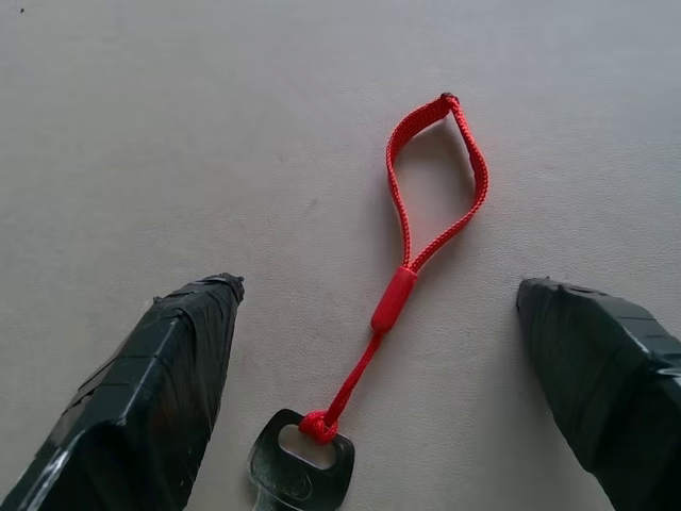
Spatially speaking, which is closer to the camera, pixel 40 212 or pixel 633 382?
pixel 633 382

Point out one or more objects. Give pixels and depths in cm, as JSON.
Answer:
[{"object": "red keychain", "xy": [438, 158], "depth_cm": 12.3}, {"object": "silver key", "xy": [300, 471], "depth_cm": 9.2}]

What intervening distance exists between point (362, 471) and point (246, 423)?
0.029m

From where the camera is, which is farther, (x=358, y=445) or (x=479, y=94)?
(x=479, y=94)

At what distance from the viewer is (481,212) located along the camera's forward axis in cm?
11.3

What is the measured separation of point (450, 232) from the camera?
10.7cm

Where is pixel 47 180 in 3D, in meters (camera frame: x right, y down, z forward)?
(-0.096, -0.025, 0.139)

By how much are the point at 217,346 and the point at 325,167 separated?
0.066 m

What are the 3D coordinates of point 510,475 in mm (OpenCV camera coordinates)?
(37, 47, 88)

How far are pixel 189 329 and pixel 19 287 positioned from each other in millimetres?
84

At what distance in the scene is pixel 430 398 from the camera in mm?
96

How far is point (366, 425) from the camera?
0.095 meters

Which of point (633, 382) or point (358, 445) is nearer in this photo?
point (633, 382)

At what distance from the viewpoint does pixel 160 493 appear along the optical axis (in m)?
0.061

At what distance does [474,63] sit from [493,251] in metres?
0.066

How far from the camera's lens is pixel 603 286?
0.103 metres

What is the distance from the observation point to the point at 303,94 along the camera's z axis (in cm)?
14.0

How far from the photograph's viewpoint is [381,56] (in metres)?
0.141
